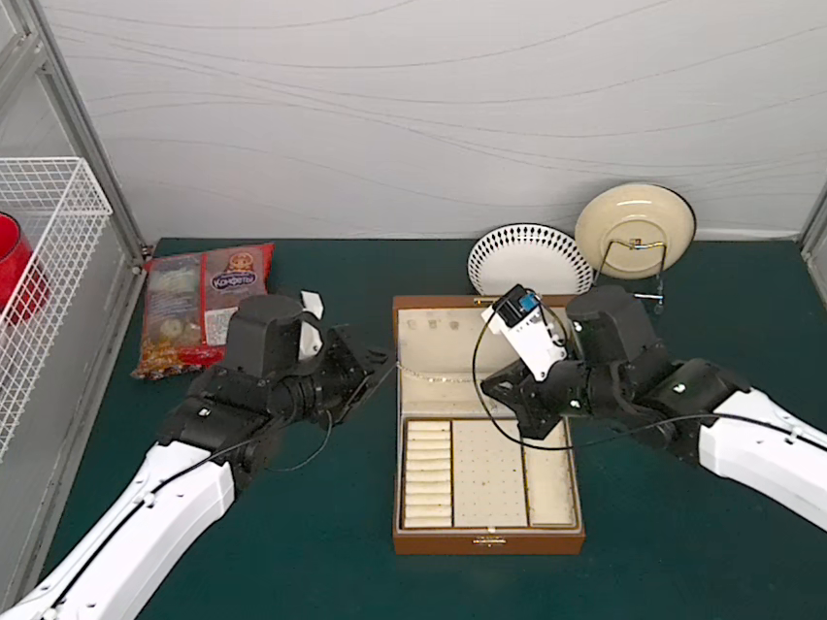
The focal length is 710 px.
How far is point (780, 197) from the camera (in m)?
1.20
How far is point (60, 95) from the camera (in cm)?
100.0
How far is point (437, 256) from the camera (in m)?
1.16
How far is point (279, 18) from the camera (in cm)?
95.5
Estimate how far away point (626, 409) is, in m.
0.61
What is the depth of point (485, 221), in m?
1.22
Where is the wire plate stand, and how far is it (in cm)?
(660, 299), 112.9 cm
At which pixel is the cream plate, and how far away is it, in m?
(629, 232), 1.055 m
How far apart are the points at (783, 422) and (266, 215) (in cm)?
92.1
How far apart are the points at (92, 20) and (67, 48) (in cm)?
6.7
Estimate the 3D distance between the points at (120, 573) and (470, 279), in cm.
75.7
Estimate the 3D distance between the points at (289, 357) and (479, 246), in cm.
60.7
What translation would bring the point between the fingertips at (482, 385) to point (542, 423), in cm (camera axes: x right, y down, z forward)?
5.5, 2.8, -8.8
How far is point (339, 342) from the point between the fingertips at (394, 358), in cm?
10.8
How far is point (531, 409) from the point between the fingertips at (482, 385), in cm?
10.9
